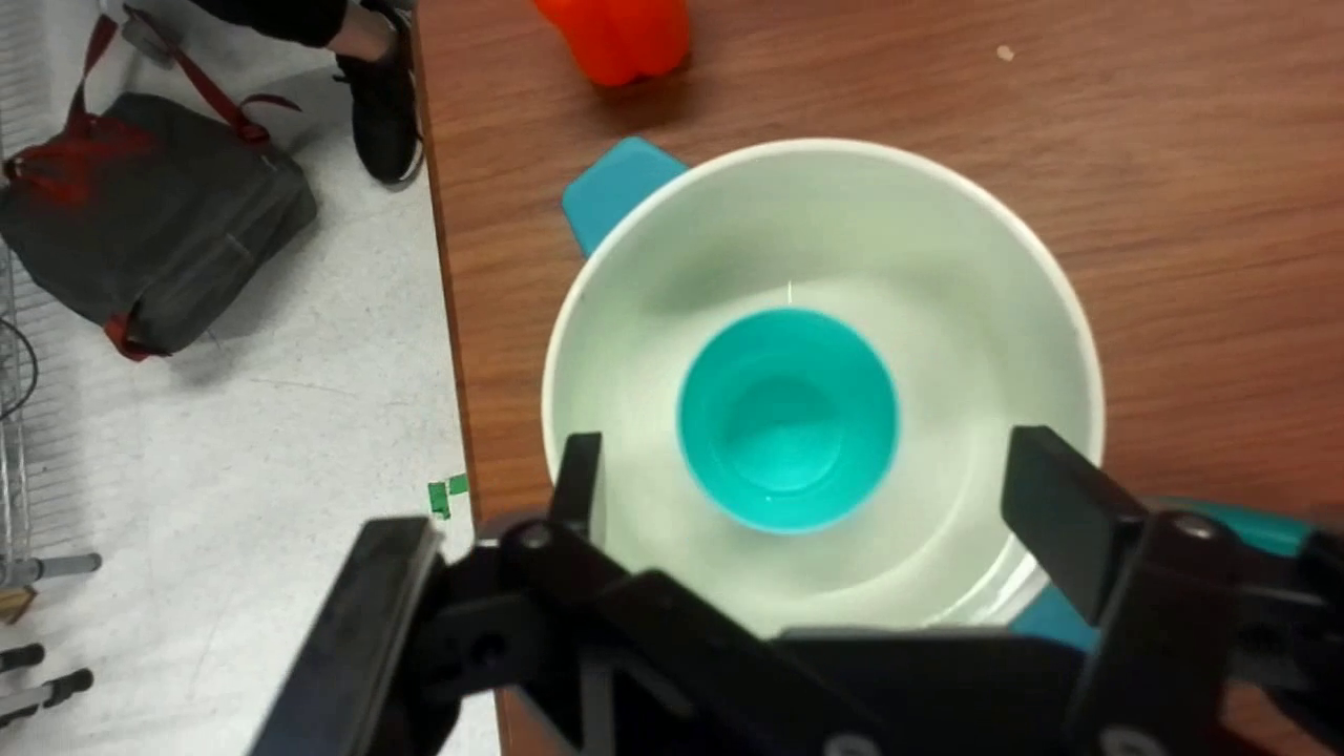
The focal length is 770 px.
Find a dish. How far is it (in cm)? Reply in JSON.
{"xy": [977, 306], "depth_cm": 20.0}
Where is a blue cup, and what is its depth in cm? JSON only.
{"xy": [789, 420], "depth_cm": 22.3}
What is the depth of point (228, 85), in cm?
112.8
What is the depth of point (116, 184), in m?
0.97
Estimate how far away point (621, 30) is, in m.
0.22
